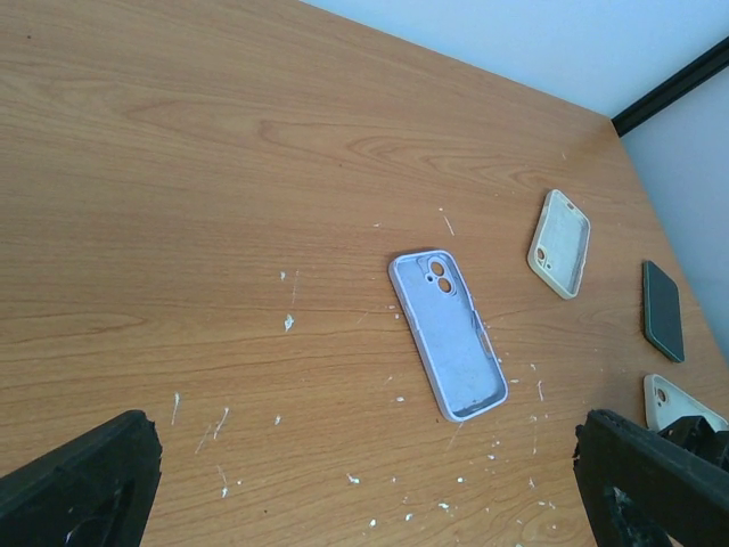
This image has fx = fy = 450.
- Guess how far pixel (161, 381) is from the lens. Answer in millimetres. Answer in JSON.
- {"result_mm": 276}
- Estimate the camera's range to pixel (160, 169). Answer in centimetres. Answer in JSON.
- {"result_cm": 33}
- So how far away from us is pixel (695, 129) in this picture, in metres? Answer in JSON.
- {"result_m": 0.74}
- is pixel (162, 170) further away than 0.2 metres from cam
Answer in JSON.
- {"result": true}
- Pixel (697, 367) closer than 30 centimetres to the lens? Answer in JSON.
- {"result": false}
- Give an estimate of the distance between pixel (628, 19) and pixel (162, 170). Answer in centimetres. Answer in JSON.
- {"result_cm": 67}
